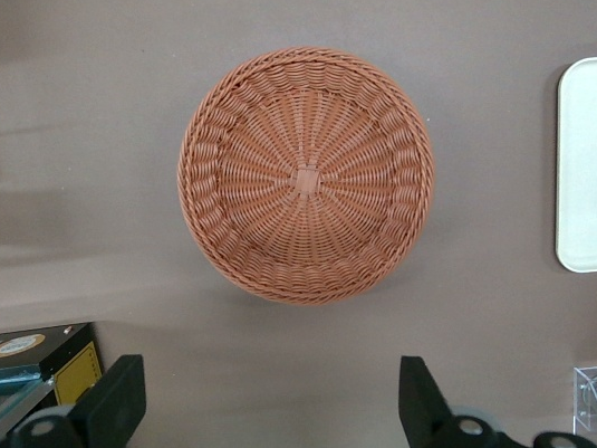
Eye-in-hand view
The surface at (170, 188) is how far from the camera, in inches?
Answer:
21.9 in.
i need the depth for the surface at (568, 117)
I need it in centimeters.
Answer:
52.2 cm.
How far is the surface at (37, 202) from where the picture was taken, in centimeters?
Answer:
56.5 cm.
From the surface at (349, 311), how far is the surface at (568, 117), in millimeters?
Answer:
365 mm.
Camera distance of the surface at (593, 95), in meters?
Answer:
0.516 m.
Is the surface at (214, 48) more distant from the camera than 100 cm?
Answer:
No.
